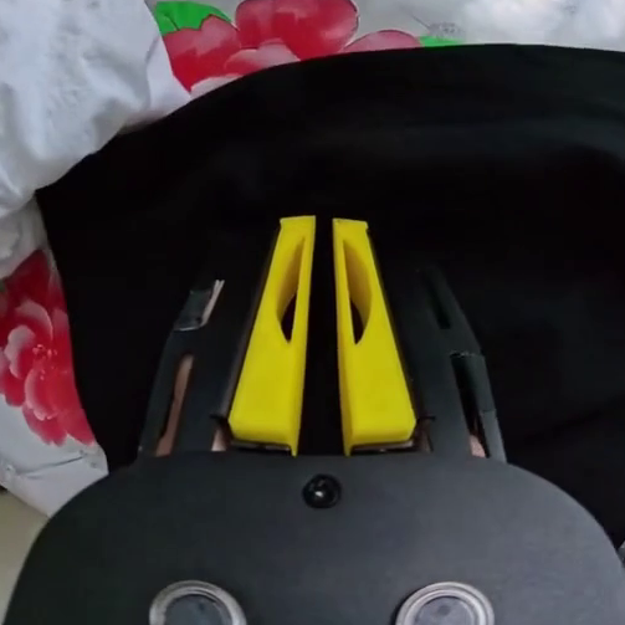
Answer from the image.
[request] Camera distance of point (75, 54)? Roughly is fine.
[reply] It's roughly 119 mm from the lens.
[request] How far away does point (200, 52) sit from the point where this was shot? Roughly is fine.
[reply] That's 200 mm.
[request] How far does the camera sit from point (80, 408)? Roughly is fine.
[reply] 238 mm or so.
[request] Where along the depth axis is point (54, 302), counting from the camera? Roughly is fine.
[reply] Looks like 233 mm.
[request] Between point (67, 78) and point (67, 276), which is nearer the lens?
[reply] Point (67, 78) is closest.
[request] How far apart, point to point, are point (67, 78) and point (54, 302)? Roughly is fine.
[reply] They're about 172 mm apart.
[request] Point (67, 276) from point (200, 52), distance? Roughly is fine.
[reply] It's about 192 mm.
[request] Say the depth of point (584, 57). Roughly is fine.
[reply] Approximately 169 mm.
